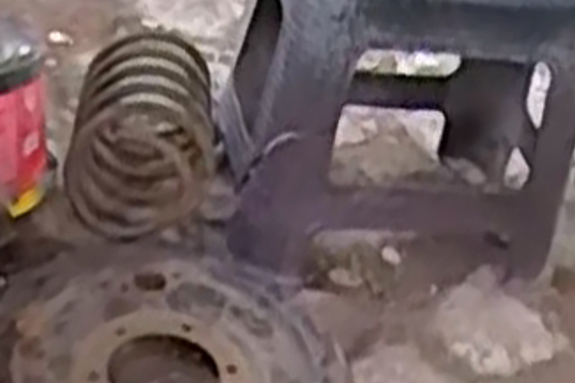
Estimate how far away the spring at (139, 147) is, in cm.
139.1
